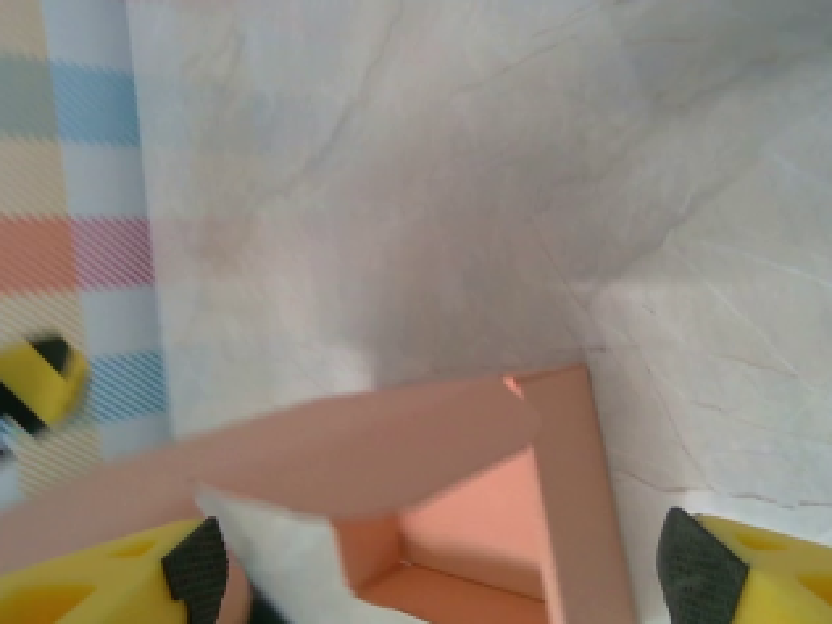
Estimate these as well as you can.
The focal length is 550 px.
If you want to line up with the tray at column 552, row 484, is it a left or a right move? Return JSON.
{"value": "right"}
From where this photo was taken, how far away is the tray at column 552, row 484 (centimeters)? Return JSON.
{"value_cm": 18.5}
